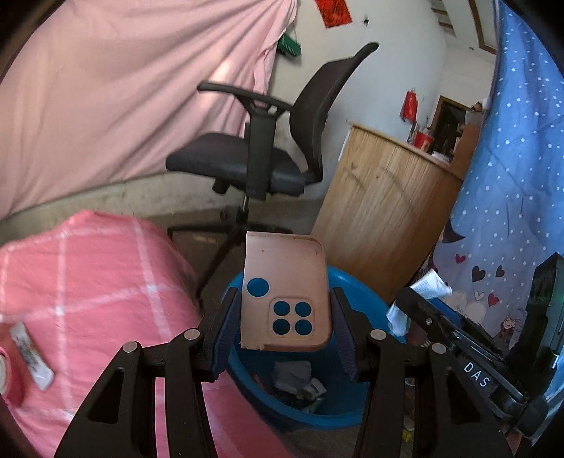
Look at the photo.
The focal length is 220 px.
> Depth to the pale phone case at <286, 299>, please. Report lengths in cm.
11.6 centimeters
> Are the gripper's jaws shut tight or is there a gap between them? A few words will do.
Partly open, with a gap
> How far away does the black office chair at <261, 155> sit from the point where this was shot? Report lengths in cm.
47.5 centimeters
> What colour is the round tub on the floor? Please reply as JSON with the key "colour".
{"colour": "blue"}
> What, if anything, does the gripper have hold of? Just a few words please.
A pale pink, phone-case-like object
